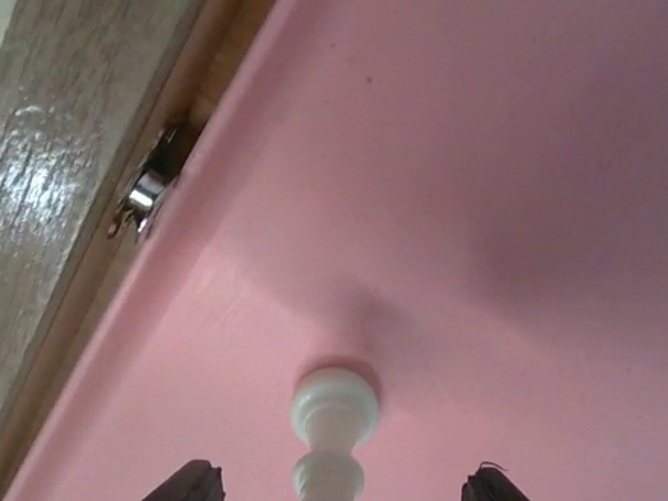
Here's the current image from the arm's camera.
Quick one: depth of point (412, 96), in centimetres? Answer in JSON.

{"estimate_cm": 10.9}

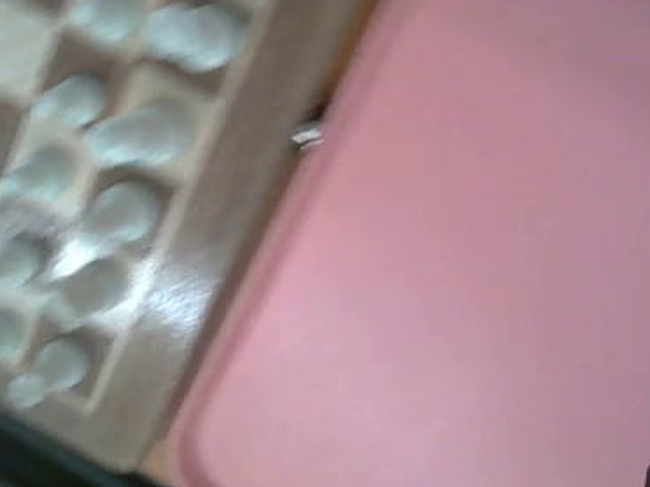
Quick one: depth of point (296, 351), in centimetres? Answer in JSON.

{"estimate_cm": 26.0}

